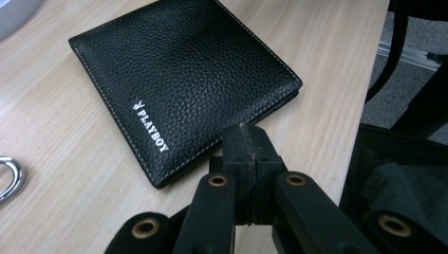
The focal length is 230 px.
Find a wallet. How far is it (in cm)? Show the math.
Pixel: (190, 78)
Endpoints: (112, 115), (251, 33)
Size in pixels = √((251 − 112)² + (115 − 33)²) = 161 px
Actual size ≈ 10.0 cm
Distance from the camera = focal length × actual size ÷ size in pixels = 230 × 10.0 ÷ 161 = 14.3 cm
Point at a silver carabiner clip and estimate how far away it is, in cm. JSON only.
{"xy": [16, 186], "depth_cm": 11.5}
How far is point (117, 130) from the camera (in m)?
0.133
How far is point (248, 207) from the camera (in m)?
0.075
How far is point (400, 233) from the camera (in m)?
0.051
